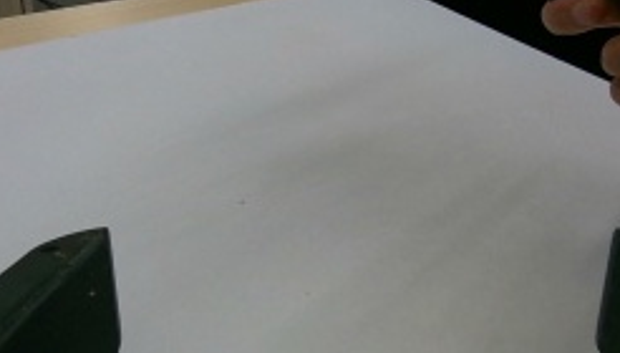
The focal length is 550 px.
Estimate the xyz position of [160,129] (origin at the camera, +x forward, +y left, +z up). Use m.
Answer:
(0.365, 0.099, 0.030)

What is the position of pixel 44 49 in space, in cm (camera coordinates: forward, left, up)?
(42.4, 20.3, 9.7)

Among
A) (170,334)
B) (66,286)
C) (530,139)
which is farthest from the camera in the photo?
(530,139)

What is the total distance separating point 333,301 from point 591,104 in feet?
1.228

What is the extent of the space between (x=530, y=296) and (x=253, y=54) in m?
0.303

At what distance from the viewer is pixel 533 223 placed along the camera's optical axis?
1.159 ft

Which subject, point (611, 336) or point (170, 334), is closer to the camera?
point (611, 336)

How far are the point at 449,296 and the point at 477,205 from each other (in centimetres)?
9.0

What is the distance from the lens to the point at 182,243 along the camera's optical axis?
287 millimetres

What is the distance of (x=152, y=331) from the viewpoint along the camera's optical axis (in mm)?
240

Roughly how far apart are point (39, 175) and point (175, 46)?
19.3cm

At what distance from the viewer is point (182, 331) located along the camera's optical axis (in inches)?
9.57

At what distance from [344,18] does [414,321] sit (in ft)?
1.284

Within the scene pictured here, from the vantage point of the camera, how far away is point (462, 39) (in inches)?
23.57

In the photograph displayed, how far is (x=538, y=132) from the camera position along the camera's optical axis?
1.488 feet

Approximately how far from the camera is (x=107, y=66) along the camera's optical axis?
0.420 m

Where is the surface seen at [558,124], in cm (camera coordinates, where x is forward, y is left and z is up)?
(47.1, -21.3, 4.4)

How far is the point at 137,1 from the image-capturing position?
571mm

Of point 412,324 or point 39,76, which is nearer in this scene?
point 412,324

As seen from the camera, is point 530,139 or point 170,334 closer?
point 170,334

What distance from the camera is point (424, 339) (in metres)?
0.262

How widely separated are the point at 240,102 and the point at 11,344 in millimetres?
358

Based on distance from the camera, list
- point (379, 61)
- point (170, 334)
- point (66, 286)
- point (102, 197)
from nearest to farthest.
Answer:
point (66, 286), point (170, 334), point (102, 197), point (379, 61)
